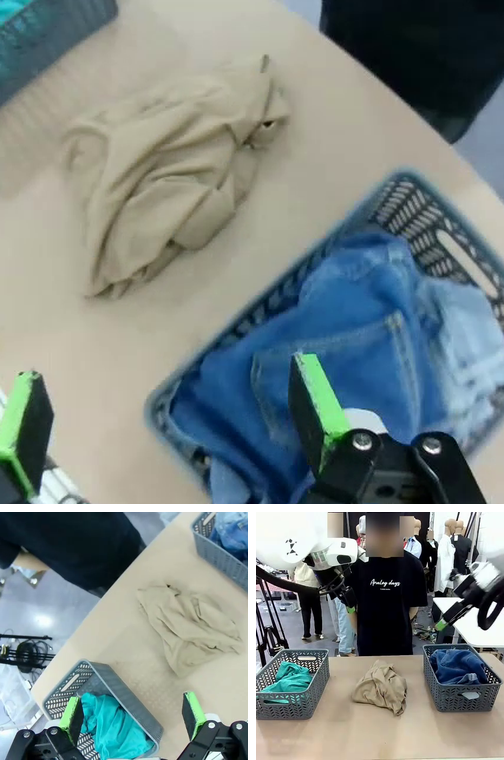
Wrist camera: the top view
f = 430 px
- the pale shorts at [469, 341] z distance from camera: 0.333 metres.
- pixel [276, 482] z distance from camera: 0.276 metres.
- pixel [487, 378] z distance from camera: 0.312 metres.
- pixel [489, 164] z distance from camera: 1.402 metres.
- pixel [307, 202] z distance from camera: 0.464 metres.
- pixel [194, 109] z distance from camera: 0.434 metres.
